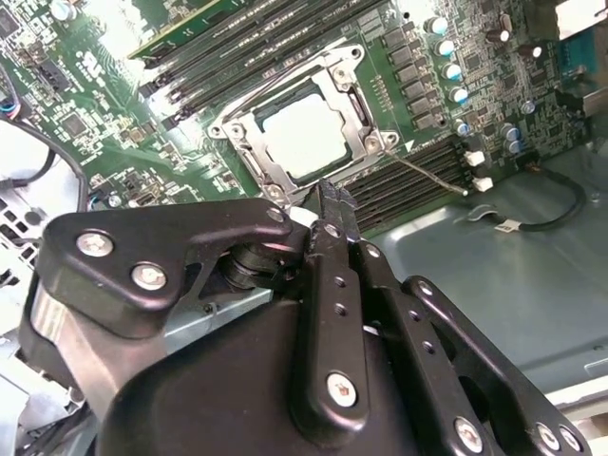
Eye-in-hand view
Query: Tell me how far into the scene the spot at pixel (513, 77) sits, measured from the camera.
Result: approx. 21.9 cm
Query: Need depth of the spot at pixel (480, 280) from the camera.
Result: approx. 20.6 cm
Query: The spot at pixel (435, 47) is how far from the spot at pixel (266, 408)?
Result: approx. 21.2 cm
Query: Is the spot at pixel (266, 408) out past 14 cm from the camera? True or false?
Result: false
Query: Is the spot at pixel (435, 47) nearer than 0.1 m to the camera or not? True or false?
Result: false
